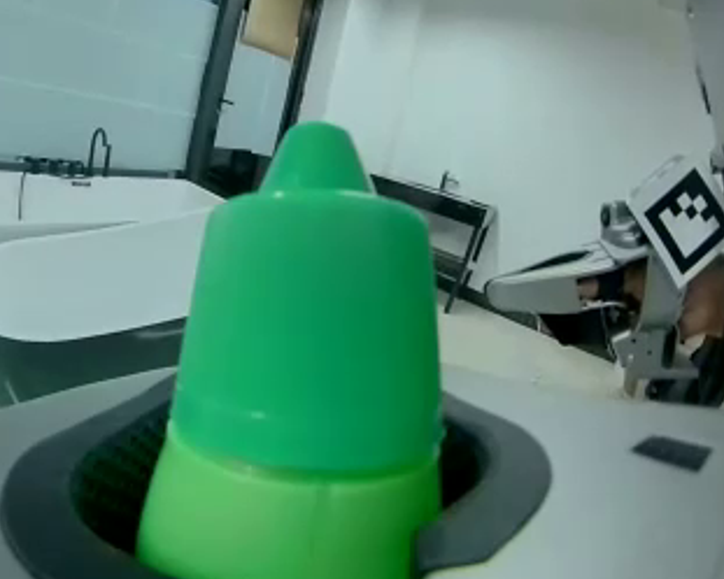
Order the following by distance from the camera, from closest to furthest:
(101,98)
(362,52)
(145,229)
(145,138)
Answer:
(145,229), (101,98), (145,138), (362,52)

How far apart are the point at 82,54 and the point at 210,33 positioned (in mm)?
857

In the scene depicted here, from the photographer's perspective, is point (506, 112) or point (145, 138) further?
point (506, 112)

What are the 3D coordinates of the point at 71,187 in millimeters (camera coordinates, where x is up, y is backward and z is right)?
(431, -1308, -1428)

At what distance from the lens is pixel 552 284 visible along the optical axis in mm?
259

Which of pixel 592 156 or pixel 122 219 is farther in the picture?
pixel 592 156

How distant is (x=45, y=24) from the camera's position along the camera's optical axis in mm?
886

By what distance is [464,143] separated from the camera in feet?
9.025

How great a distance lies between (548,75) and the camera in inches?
90.84

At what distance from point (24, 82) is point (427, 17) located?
10.214 feet

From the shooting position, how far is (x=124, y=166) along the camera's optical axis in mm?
1662

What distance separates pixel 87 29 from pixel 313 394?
2.094 m

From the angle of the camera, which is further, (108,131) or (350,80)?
(350,80)

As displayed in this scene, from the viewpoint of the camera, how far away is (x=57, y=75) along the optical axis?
107.5 centimetres

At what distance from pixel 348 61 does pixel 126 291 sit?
2352mm

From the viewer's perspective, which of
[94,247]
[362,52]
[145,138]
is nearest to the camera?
[94,247]

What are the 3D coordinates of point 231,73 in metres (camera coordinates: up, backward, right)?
(1.419, -1.906, -0.830)

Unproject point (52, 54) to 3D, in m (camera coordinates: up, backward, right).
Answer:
(1.061, -0.998, -1.472)

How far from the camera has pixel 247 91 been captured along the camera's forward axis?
6.905 feet

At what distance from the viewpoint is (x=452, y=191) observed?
2912 millimetres

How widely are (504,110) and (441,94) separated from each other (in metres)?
0.542

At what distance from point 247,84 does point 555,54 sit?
7.756 ft

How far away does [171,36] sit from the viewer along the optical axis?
1460 mm
